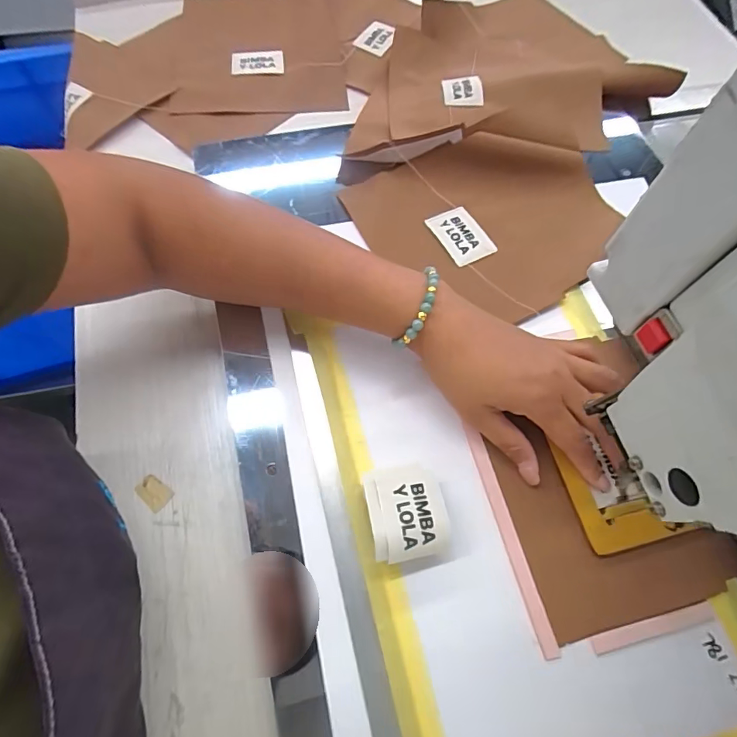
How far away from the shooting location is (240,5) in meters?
0.604

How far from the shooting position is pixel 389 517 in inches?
11.26

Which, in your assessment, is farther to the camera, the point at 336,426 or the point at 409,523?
the point at 336,426

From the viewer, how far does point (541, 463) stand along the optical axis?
0.319 metres

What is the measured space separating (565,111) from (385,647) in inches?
20.08

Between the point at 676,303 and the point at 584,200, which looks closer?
the point at 676,303

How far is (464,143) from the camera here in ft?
1.390

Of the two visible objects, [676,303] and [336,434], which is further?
[336,434]

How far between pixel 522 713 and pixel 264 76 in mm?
631

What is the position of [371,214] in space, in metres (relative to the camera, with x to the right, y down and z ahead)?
(0.003, -0.139, 0.415)

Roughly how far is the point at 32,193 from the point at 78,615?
21.1 centimetres

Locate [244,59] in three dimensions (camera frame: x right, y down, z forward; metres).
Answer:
(-0.141, -0.351, 0.522)

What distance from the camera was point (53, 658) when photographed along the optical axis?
0.172m

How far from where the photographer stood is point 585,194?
41.7cm

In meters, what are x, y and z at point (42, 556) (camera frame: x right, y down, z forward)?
(-0.136, 0.078, 0.192)

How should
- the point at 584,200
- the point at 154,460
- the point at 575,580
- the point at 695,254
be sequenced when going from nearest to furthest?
1. the point at 695,254
2. the point at 575,580
3. the point at 154,460
4. the point at 584,200

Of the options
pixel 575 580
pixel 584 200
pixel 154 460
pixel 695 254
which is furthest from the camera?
pixel 584 200

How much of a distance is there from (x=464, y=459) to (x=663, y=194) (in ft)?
0.655

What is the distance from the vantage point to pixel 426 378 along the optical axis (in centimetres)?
35.3

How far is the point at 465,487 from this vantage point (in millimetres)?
319

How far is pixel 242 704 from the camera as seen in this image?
0.924 ft

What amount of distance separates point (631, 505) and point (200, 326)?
13.78 inches

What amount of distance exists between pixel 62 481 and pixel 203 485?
10.7cm
